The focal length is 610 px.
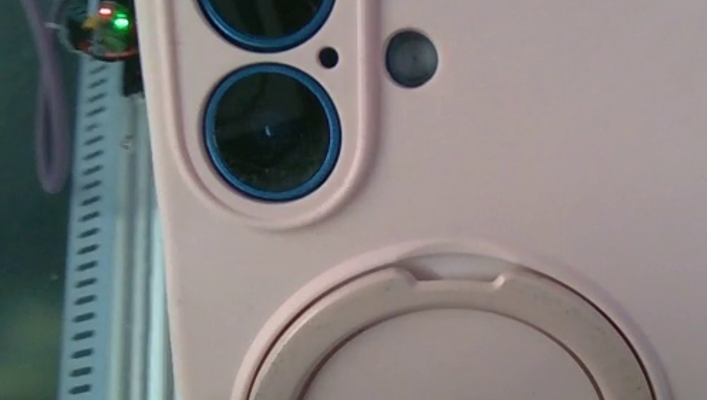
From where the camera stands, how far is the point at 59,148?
46.1cm

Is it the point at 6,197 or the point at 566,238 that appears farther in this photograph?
the point at 6,197

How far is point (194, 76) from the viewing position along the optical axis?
2.93 inches

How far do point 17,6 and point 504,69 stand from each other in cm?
56.7

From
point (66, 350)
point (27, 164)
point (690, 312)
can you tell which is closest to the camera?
point (690, 312)

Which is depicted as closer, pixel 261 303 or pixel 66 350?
pixel 261 303

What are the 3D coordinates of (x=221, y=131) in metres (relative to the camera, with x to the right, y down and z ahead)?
(-0.015, -0.008, 0.076)

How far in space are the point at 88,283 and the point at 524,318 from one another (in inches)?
15.15

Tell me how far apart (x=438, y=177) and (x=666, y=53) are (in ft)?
0.098

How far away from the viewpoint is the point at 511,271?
0.239 feet

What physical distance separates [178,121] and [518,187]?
0.041 m

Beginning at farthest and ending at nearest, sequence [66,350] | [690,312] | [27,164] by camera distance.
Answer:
[27,164]
[66,350]
[690,312]

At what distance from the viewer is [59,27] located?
0.501 meters

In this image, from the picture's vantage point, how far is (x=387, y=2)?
7.0 centimetres

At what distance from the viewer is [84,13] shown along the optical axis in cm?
48.5

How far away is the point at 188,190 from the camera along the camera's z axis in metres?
0.077

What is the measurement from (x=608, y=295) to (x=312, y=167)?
4.0 cm

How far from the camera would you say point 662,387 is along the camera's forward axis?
73 millimetres

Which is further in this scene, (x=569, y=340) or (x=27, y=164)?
(x=27, y=164)

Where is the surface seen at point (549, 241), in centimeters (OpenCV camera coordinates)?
(2.4, 0.5, 7.2)

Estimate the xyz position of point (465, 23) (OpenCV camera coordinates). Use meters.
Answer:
(0.013, -0.020, 0.069)

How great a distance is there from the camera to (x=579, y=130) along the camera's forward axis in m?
0.069

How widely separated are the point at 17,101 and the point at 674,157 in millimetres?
524
